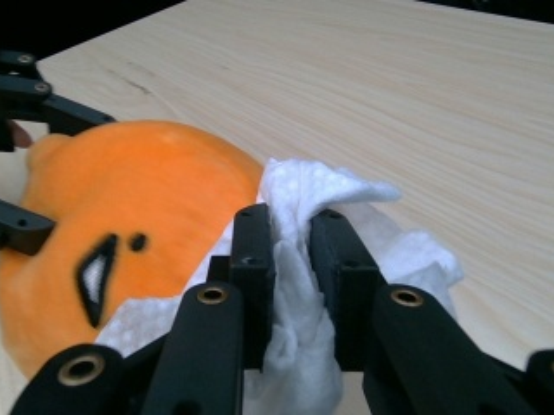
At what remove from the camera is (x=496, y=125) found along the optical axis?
28.9 centimetres

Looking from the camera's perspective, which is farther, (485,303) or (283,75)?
(283,75)

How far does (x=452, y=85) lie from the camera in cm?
33.3

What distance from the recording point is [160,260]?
0.104 metres

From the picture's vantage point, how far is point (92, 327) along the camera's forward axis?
0.097 meters

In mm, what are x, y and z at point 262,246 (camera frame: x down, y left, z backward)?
(8, 3, -80)

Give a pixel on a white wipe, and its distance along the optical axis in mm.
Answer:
[312, 185], 106 mm

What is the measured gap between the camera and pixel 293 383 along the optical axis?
76mm

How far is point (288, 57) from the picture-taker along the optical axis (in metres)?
0.394

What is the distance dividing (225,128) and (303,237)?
23.5cm

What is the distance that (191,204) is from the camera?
114 mm

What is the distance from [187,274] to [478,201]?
20.2 cm

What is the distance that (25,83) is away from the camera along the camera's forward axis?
6.69 inches

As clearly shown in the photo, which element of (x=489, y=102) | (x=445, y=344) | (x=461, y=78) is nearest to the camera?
(x=445, y=344)

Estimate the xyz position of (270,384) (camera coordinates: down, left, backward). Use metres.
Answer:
(0.036, 0.001, -0.076)

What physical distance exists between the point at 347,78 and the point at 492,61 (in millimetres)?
131

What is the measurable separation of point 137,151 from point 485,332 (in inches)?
6.83

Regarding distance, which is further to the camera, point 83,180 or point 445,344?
point 83,180
